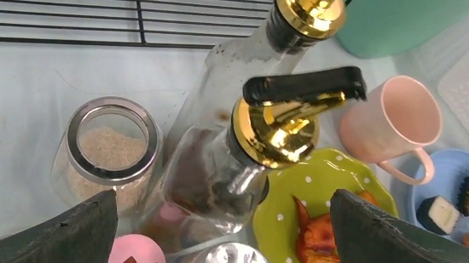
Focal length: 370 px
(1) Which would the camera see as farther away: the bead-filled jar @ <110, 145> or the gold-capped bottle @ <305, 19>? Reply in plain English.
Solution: The bead-filled jar lies farther out.
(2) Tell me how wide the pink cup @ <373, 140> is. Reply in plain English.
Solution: 95 millimetres
